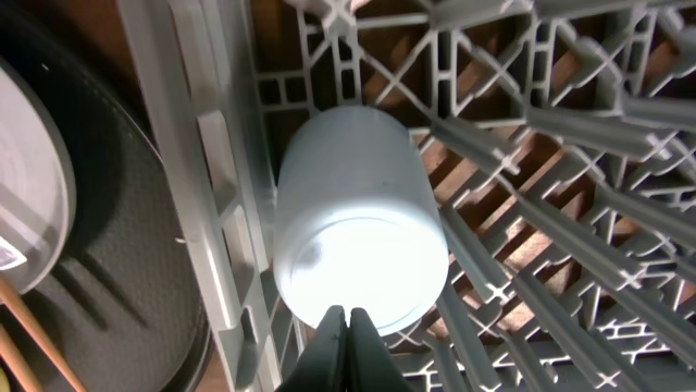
1. From where this photo was taken, how far away is pixel column 363, row 64? A rough figure will do.
Approx. 183 mm.
2. the depth at pixel column 467, row 348? A rough figure will do.
Approx. 175 mm.
3. is the camera less than 190 mm away from pixel column 360, row 258
Write 1 for yes and 0 for no.
1
4. Please determine how far apart pixel column 253, row 151 and pixel column 467, row 348 are. A rough figure will do.
Approx. 143 mm.
5. In this picture, how far from the camera is pixel column 651, row 265? A rough figure will do.
Approx. 227 mm.
6. Please compute the straight-line distance between pixel column 358, row 112 and pixel column 560, row 117. A rough figure will do.
Approx. 95 mm.
